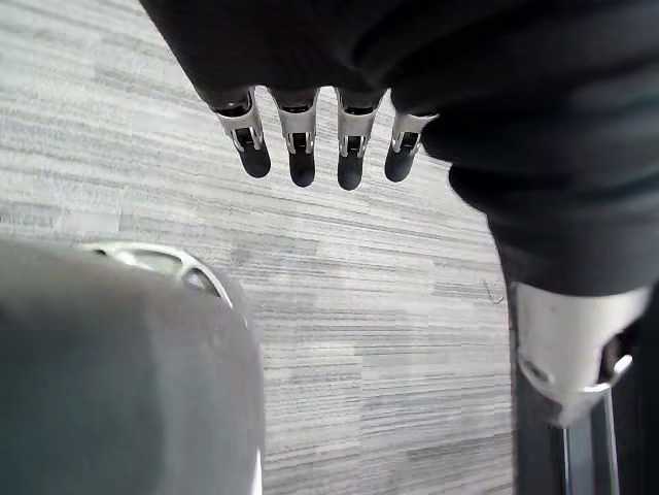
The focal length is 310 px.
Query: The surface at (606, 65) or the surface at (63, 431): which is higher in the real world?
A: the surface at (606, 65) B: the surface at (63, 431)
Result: A
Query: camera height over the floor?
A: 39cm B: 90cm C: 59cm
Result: C
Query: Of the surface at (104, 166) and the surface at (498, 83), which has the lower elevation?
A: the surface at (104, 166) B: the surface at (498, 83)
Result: A
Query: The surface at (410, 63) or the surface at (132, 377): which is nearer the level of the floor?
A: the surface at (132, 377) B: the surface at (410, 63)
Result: A
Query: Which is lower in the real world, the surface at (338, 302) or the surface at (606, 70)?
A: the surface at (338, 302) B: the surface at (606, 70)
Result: A
